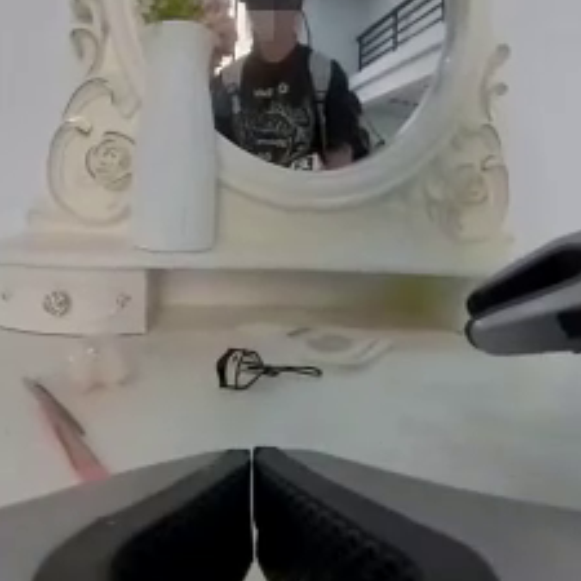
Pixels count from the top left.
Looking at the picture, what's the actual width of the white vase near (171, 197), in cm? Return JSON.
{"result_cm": 7.8}
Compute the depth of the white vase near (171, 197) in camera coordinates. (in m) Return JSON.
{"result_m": 0.384}
